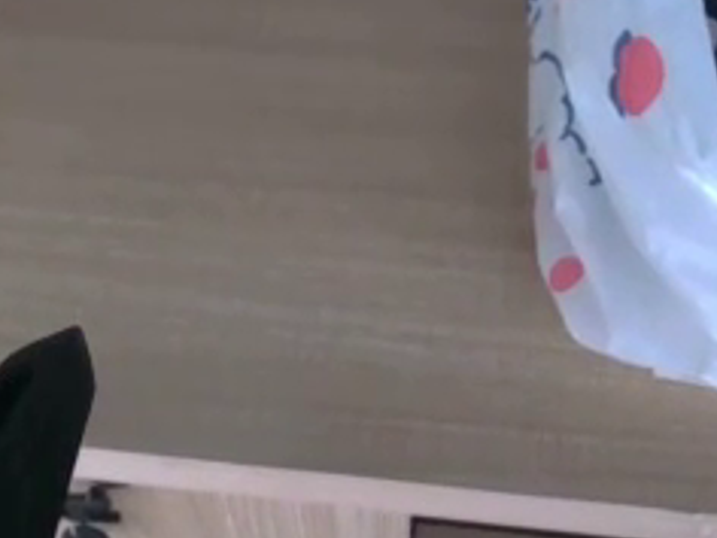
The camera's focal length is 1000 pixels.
the spot at 268,278 depth from viewpoint = 483 millimetres
estimated depth of the bag near 712,107 = 324 millimetres
the spot at 627,110 z distance from camera = 349 millimetres
sensor-to-spot at 405,10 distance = 620 millimetres
far object the spot at 660,183 vs the spot at 265,387 = the spot at 265,387
the spot at 153,439 camera depth = 424 millimetres
the spot at 572,378 distance to camera = 445 millimetres
